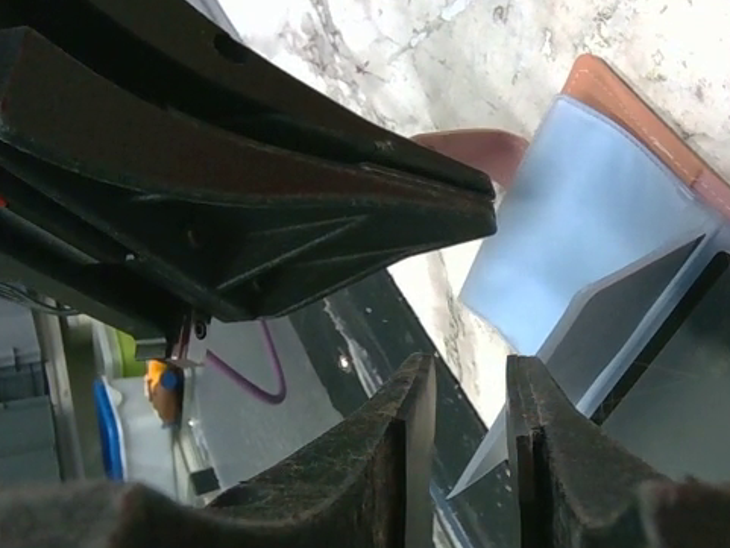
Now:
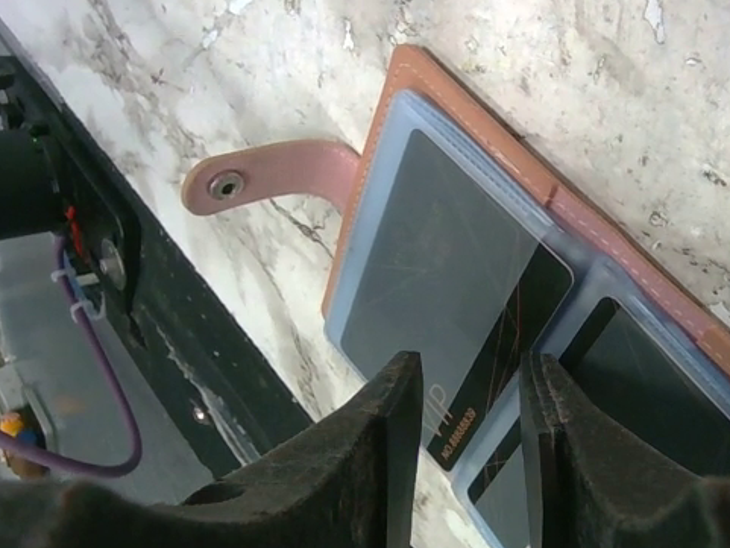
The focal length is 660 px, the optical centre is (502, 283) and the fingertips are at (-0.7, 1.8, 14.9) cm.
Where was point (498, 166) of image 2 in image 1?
[651, 151]
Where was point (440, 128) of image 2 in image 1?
[605, 122]
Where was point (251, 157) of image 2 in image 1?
[436, 139]
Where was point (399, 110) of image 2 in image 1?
[568, 106]
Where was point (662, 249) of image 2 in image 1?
out of view
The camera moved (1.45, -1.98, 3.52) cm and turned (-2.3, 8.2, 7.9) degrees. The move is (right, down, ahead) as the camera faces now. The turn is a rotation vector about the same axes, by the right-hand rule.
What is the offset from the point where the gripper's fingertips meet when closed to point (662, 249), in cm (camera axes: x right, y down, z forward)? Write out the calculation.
In image 1: out of view, so can't triangulate
Depth ≈ 13.2 cm
Right of the camera = (x − centre x) × depth ÷ focal length = (662 − 502) × 13.2 ÷ 660 = 3.2 cm
Down from the camera = (y − centre y) × depth ÷ focal length = (249 − 283) × 13.2 ÷ 660 = -0.7 cm
From the fingertips = (right, down, depth) − fingertips = (3.2, -0.7, 13.2) − (-0.7, 1.8, 14.9) = (3.9, -2.5, -1.7) cm
Is that point where the fingertips would close? no
